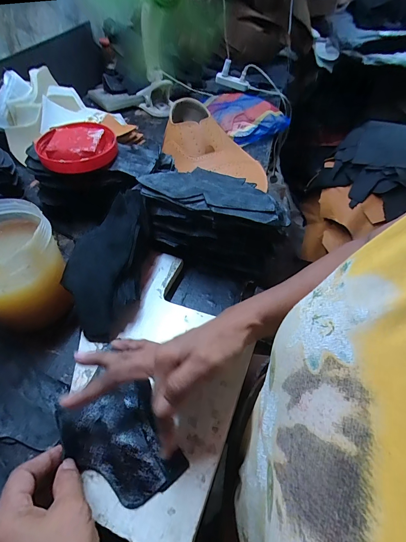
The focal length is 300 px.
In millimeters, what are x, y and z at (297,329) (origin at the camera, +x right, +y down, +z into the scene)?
(65, 40, 204)

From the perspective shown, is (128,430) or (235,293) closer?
(128,430)

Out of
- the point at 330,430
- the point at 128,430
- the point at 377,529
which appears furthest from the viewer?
the point at 128,430

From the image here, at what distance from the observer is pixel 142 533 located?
0.240m

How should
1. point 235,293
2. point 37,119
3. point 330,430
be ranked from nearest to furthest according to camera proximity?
point 330,430 < point 235,293 < point 37,119

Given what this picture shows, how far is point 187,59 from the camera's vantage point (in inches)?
33.31

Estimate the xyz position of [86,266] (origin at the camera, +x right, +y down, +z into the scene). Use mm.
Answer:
(-143, -6, 364)

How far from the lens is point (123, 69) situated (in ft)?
3.053

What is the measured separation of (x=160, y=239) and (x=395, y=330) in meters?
0.332

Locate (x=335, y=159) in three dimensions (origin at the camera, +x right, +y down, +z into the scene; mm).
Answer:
(425, -357, 954)

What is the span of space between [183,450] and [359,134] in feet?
3.330

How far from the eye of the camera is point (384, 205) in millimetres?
847

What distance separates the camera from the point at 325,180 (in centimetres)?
97.2

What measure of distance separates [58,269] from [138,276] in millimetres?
99

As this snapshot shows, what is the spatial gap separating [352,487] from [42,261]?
343 millimetres

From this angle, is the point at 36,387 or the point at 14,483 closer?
the point at 14,483

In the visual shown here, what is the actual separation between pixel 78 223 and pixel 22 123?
1.068 feet

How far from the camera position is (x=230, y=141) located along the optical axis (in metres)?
0.673

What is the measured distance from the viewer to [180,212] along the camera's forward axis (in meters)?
0.398

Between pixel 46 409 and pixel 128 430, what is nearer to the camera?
pixel 128 430

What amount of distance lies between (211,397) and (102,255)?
0.684 feet

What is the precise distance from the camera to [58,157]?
443 mm

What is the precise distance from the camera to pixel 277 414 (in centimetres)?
19.6
